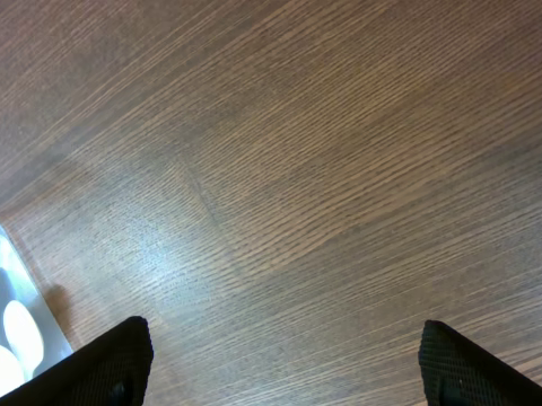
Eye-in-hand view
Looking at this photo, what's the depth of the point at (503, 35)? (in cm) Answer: 19 cm.
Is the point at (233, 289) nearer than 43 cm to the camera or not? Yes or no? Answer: Yes.
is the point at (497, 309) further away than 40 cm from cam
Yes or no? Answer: No.
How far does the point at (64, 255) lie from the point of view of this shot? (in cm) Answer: 29 cm.
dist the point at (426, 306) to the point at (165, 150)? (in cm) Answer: 20 cm.
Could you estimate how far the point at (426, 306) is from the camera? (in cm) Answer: 22 cm.
